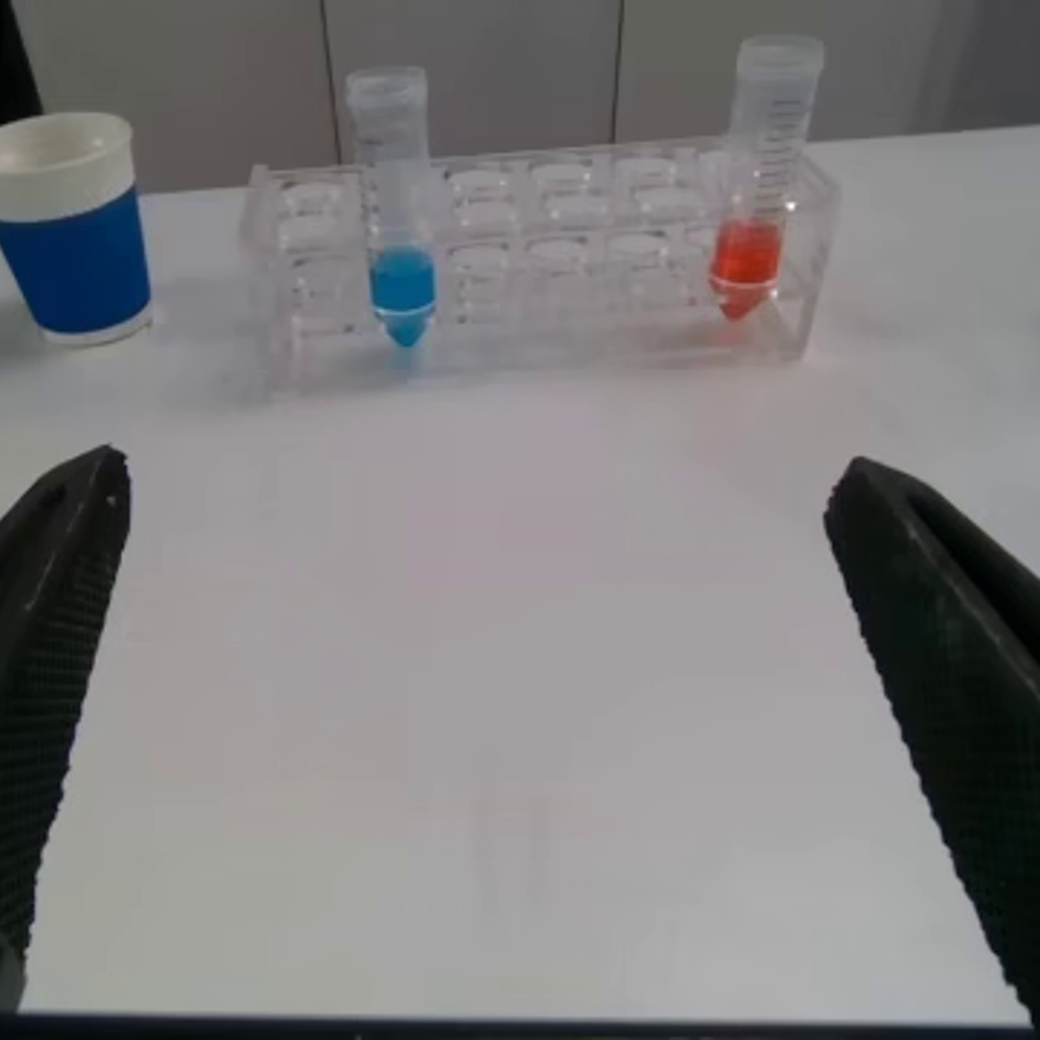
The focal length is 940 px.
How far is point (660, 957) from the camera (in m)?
0.220
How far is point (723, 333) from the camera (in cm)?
41.4
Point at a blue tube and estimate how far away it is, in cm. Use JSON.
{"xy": [400, 218], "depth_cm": 38.4}
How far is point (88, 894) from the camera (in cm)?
24.4
